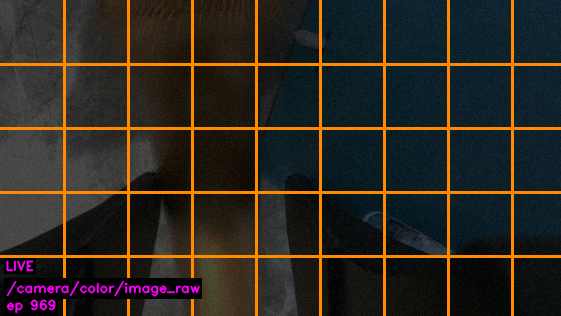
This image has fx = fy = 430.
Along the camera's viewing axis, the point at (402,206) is 126 mm out.
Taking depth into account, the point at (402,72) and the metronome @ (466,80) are 20 mm apart.
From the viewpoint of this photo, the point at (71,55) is 140 mm away.
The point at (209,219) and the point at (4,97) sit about 82 mm from each other.
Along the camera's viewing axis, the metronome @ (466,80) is 113 mm out.
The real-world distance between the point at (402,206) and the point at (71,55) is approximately 118 mm.
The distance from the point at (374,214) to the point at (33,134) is 120 mm.
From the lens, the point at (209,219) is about 144 mm away.
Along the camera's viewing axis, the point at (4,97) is 138 mm out.
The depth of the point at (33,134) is 147 mm.
